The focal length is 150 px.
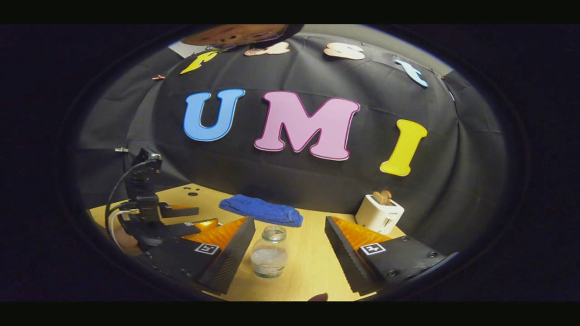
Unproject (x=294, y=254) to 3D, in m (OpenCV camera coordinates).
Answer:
(0.013, 0.326, 0.390)

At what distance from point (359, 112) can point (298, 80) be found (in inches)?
12.60

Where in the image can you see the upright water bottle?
(270, 252)

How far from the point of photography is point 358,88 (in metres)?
0.525

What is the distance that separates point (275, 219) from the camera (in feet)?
1.960

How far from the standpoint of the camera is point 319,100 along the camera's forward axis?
0.563m

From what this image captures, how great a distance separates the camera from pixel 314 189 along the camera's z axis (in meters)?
0.695

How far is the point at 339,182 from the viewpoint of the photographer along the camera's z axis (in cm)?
67.0

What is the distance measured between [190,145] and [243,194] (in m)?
0.419

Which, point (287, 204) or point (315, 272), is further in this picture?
point (287, 204)

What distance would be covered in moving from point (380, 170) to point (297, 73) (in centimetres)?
66.8

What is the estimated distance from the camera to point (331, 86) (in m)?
0.538

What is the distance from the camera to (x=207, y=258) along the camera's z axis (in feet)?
0.200

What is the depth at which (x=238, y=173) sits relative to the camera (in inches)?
27.26

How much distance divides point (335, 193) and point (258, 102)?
0.625 meters

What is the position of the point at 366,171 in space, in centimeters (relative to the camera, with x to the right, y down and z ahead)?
(37.2, 2.9, 63.8)

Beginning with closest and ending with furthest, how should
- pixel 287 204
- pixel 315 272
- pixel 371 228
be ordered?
pixel 315 272, pixel 371 228, pixel 287 204
